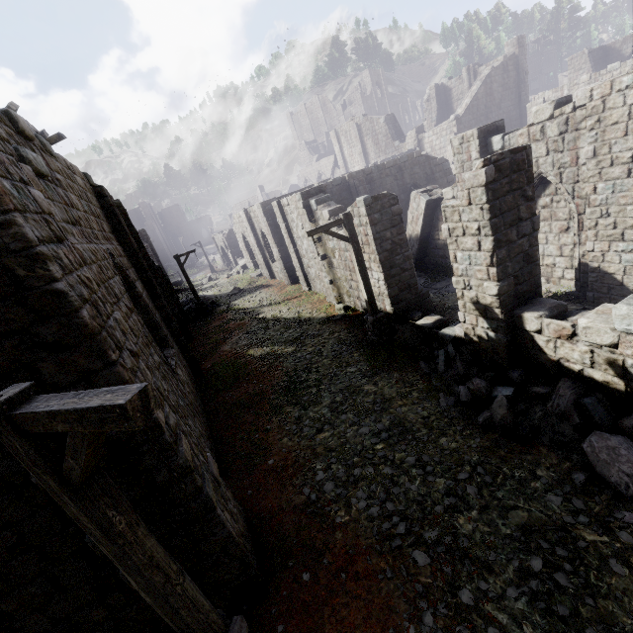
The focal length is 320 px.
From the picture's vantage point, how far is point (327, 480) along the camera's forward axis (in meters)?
6.76

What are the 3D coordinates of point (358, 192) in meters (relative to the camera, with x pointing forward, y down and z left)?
(20.39, -8.00, -2.71)

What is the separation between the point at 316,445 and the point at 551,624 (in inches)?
193

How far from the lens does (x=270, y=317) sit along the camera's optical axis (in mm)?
18344

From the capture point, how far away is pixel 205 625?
3.41m

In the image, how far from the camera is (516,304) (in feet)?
23.3

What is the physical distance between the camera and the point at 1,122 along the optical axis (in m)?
5.15

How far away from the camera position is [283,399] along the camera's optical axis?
10.0m

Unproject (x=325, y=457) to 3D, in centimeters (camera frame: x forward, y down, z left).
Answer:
(737, 328, -22)

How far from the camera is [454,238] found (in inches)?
288

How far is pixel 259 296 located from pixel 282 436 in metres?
16.9

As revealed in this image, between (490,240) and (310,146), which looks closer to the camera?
(490,240)

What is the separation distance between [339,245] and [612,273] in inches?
362

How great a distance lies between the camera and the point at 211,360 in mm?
15000

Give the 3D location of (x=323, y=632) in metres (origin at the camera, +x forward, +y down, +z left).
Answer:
(4.41, 4.41, -0.10)

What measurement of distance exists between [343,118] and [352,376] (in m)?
70.3

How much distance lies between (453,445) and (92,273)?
25.5 feet

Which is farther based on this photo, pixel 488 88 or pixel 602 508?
pixel 488 88

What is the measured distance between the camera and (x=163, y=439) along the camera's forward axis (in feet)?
13.2

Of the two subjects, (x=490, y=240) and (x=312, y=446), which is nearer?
(x=490, y=240)

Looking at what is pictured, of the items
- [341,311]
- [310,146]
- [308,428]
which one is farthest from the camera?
[310,146]

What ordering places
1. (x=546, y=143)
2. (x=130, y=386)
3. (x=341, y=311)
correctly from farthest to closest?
(x=341, y=311)
(x=546, y=143)
(x=130, y=386)

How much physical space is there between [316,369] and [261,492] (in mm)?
4809
